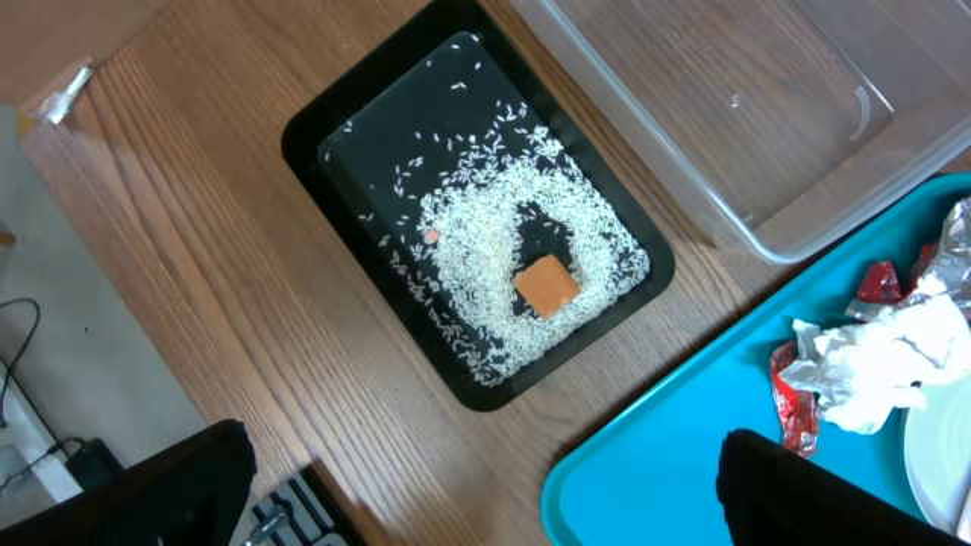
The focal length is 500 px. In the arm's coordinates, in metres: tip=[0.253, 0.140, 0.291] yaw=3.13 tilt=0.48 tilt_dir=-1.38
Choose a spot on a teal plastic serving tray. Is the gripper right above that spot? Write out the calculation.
Teal plastic serving tray: at (628, 492)
Where the gripper would land: (524, 323)
Offset right in the picture ≈ 0.083 m
Offset up in the picture ≈ -0.130 m
Picture right, in the arm's axes = (cos(yaw), sin(yaw)) = (cos(3.13), sin(3.13)) = (-1.000, 0.012)
Picture up, in the arm's axes = (-sin(yaw), cos(yaw)) = (-0.012, -1.000)
Move = offset right * picture right + offset up * picture up = 0.083 * (-1.000, 0.012) + (-0.130) * (-0.012, -1.000) = (-0.081, 0.131) m
Target = tip + move = (0.253, 0.140) + (-0.081, 0.131) = (0.172, 0.271) m
Distance to move = sqrt((-0.081)^2 + 0.131^2) = 0.154 m
Lined up (within 0.02 m)? 0.154 >= 0.02, so no
